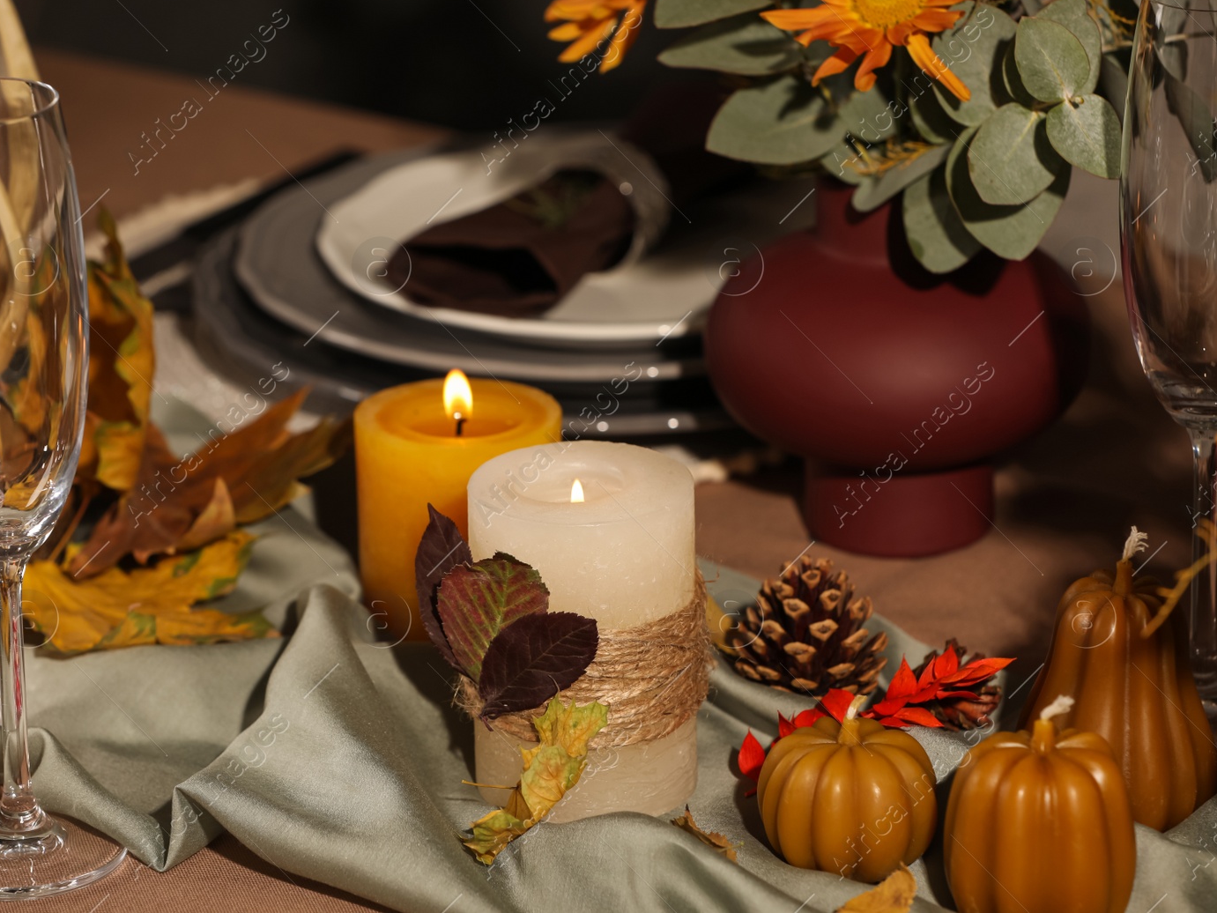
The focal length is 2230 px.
### Need depth of the dark gray plate at [359, 374] from the camera.
about 0.853 m

### How far away does the white plate at [597, 297] sit from the point where this was shot?
about 0.918 m

### Not the pixel distance, the real one: how far is the white pillar candle at [593, 582] from the white plate at [597, 297]?
about 0.296 m

